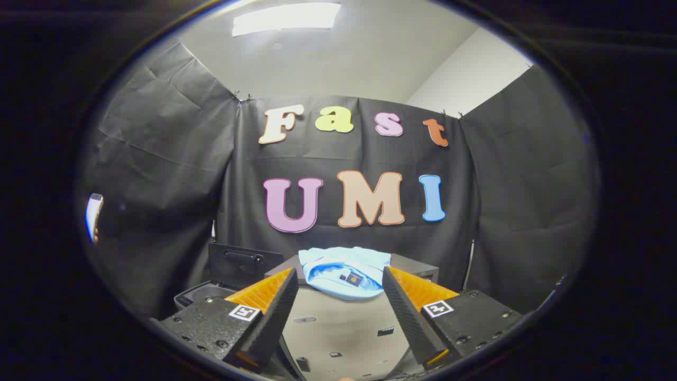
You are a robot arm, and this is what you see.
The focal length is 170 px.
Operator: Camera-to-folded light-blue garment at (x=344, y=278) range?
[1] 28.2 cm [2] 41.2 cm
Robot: 1
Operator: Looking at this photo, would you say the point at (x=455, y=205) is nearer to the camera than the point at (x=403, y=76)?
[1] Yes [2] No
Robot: 1
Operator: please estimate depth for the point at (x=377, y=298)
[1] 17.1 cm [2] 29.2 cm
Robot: 2
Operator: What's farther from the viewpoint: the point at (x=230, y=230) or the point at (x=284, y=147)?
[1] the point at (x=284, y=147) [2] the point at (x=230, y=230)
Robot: 1
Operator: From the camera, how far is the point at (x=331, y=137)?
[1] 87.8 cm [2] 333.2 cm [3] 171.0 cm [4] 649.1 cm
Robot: 1
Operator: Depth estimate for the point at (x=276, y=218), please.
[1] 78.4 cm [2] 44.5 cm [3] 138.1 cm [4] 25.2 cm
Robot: 1
